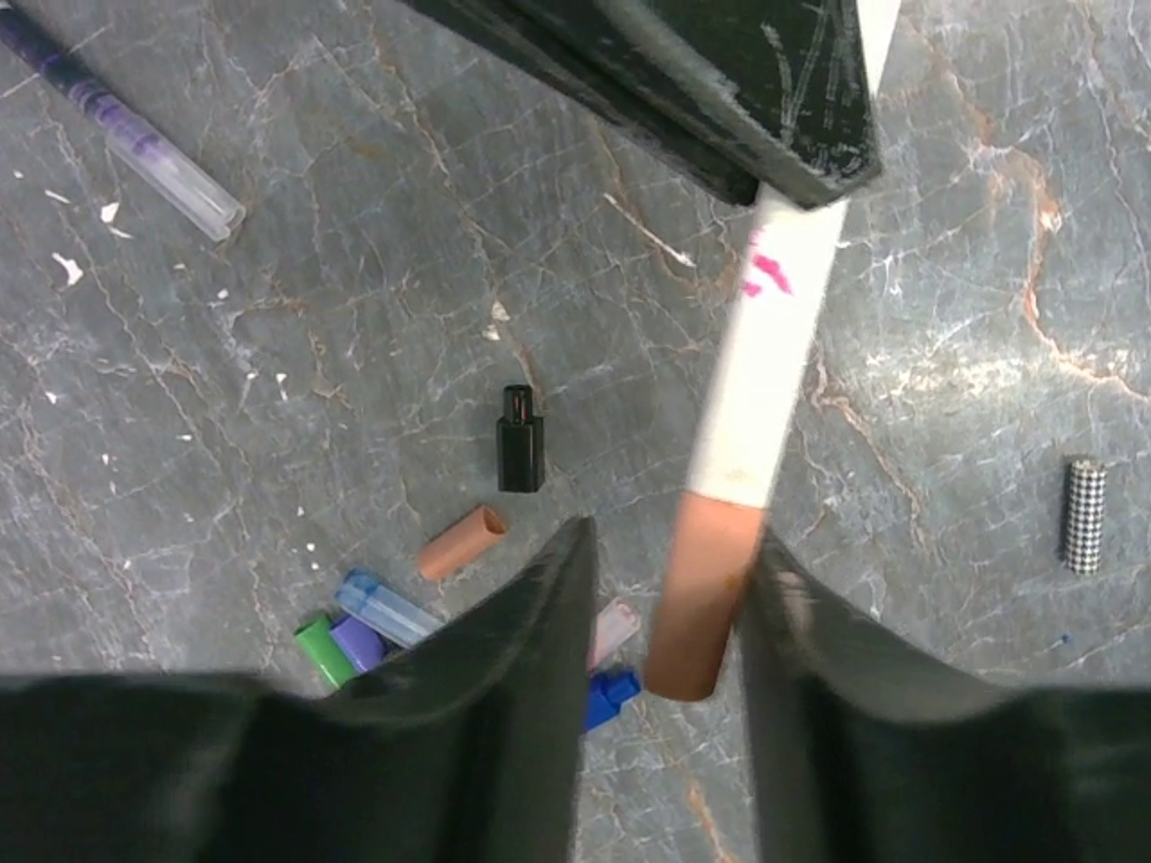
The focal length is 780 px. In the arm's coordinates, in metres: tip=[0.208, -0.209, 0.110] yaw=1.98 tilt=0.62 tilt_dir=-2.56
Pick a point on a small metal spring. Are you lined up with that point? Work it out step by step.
Small metal spring: at (1088, 471)
Spot straight below the gripper: (663, 530)
Offset right in the picture ≈ 0.119 m
Offset up in the picture ≈ -0.018 m (measured in the arm's xy plane; from this camera angle, the point appears above the landing spot)
Picture right, in the arm's axes = (cos(yaw), sin(yaw)) = (cos(1.98), sin(1.98)) = (-0.398, 0.917)
Picture up, in the arm's axes = (-sin(yaw), cos(yaw)) = (-0.917, -0.398)
Move = offset right × picture right + offset up × picture up = 0.119 × (-0.398, 0.917) + (-0.018) × (-0.917, -0.398) = (-0.031, 0.116) m
Target = tip + move = (0.208, -0.209) + (-0.031, 0.116) = (0.177, -0.093) m
Length of the move = √((-0.031)² + 0.116²) = 0.120 m
Lined up (within 0.02 m)? 0.120 ≥ 0.02, so no
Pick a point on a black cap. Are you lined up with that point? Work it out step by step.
Black cap: at (520, 427)
Spot straight below the gripper: (663, 530)
Offset right in the picture ≈ -0.055 m
Offset up in the picture ≈ -0.004 m
Picture right, in the arm's axes = (cos(yaw), sin(yaw)) = (cos(1.98), sin(1.98)) = (-0.398, 0.917)
Picture up, in the arm's axes = (-sin(yaw), cos(yaw)) = (-0.917, -0.398)
Move = offset right × picture right + offset up × picture up = -0.055 × (-0.398, 0.917) + (-0.004) × (-0.917, -0.398) = (0.026, -0.049) m
Target = tip + move = (0.208, -0.209) + (0.026, -0.049) = (0.234, -0.258) m
Length of the move = √(0.026² + (-0.049)²) = 0.055 m
Lined up (within 0.02 m)? 0.055 ≥ 0.02, so no
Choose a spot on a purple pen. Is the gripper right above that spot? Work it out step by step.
Purple pen: at (135, 139)
Spot straight below the gripper: (663, 530)
Offset right in the picture ≈ -0.167 m
Offset up in the picture ≈ 0.081 m
Picture right, in the arm's axes = (cos(yaw), sin(yaw)) = (cos(1.98), sin(1.98)) = (-0.398, 0.917)
Picture up, in the arm's axes = (-sin(yaw), cos(yaw)) = (-0.917, -0.398)
Move = offset right × picture right + offset up × picture up = -0.167 × (-0.398, 0.917) + 0.081 × (-0.917, -0.398) = (-0.008, -0.185) m
Target = tip + move = (0.208, -0.209) + (-0.008, -0.185) = (0.200, -0.394) m
Length of the move = √((-0.008)² + (-0.185)²) = 0.185 m
Lined up (within 0.02 m)? 0.185 ≥ 0.02, so no
